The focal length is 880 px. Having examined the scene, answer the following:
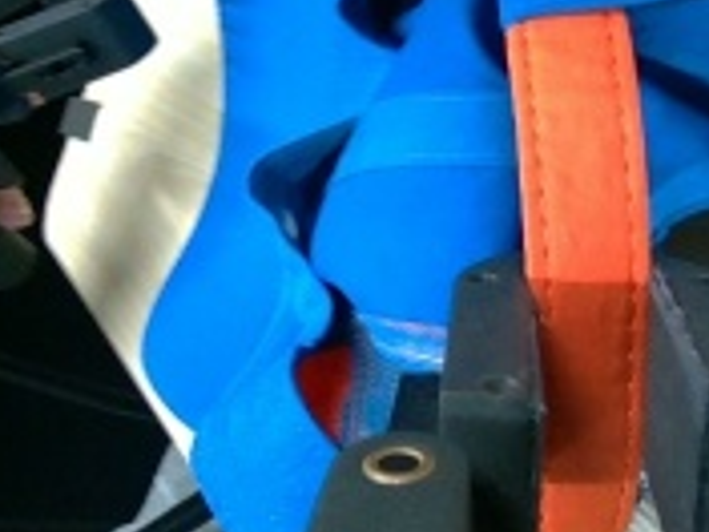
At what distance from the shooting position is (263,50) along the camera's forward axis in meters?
0.279

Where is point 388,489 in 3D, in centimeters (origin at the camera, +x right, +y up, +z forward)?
(0.3, -1.8, 6.9)

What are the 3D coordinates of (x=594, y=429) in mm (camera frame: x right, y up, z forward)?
(29, -20, 103)

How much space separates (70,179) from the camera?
0.476 meters

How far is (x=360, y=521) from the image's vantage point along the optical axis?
0.215 feet

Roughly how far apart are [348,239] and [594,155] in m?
0.080

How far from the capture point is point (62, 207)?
47.9cm

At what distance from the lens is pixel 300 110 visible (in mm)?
265

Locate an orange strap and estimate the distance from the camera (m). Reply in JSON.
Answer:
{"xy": [582, 135], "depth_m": 0.098}

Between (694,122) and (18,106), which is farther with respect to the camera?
(18,106)

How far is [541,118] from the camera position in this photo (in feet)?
0.325

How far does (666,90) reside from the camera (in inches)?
4.45

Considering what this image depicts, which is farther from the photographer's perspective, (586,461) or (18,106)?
(18,106)

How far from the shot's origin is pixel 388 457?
2.90 inches

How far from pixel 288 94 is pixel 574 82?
18.1 cm

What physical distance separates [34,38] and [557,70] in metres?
0.212

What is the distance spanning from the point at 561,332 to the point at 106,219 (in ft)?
1.132
